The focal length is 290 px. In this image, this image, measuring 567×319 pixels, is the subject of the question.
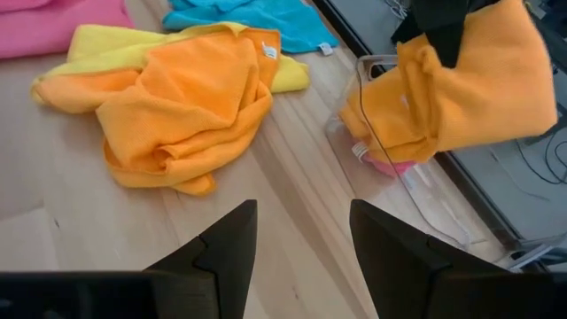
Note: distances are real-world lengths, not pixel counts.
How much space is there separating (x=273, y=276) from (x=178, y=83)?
235mm

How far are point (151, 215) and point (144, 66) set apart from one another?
15.8 cm

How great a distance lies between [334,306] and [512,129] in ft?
0.771

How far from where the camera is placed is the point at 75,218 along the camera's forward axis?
10.22 inches

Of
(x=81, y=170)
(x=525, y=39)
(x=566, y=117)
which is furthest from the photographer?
(x=566, y=117)

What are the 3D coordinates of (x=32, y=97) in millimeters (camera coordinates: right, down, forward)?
(-257, -65, 293)

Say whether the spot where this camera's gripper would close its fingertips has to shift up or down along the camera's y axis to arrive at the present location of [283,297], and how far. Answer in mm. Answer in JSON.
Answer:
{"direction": "down", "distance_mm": 116}

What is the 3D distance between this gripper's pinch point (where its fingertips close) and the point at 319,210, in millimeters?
244

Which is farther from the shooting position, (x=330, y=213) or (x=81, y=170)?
(x=330, y=213)

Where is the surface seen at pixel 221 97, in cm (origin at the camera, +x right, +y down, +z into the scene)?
(-7.1, -7.4, 33.4)

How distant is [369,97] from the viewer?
1.127 ft

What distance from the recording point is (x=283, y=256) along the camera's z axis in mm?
306

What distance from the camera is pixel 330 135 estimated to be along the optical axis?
1.364 feet

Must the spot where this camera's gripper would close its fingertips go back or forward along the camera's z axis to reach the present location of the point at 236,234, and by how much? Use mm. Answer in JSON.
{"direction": "back", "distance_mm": 34}

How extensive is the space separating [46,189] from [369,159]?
0.354 meters

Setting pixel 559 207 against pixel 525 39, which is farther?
pixel 559 207

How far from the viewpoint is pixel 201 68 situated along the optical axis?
1.147 feet

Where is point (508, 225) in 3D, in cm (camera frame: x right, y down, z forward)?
(31.9, 9.1, 40.3)

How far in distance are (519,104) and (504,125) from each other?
0.020 meters

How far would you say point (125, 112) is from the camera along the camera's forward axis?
269mm

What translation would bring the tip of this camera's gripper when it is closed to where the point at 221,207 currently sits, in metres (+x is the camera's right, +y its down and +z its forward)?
(-0.076, 0.031, 0.200)

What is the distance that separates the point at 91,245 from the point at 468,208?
18.56 inches

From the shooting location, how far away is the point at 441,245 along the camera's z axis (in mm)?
70

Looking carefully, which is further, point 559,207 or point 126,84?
point 559,207

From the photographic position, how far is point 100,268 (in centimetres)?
24.7

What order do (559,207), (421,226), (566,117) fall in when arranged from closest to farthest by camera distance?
(421,226) → (559,207) → (566,117)

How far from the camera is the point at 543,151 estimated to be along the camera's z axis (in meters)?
2.231
